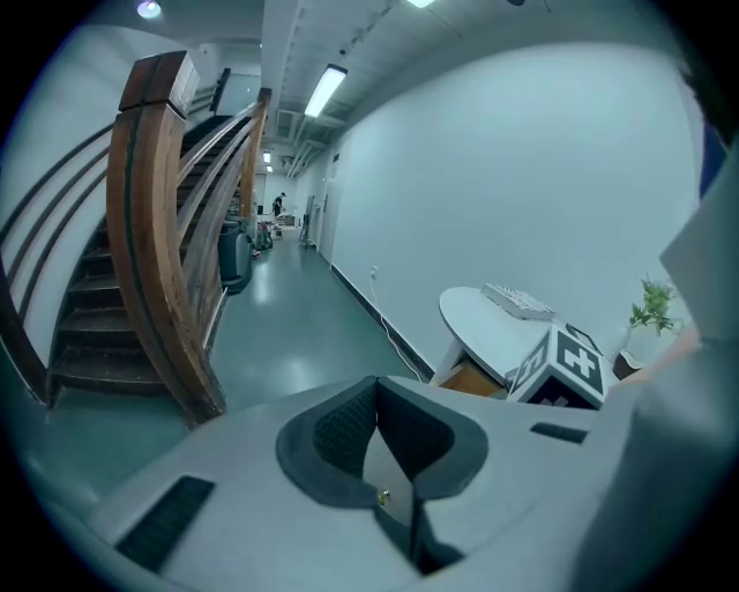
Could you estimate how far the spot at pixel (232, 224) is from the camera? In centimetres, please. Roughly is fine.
127 cm.

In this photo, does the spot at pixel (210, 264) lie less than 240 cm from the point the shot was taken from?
Yes.

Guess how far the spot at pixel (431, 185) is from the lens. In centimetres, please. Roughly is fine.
99 cm.

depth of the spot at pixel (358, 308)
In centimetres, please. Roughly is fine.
176 cm.

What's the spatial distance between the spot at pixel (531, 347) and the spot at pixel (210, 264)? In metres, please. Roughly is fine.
1.68 m.

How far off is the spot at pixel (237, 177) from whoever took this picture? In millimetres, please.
1383 mm.

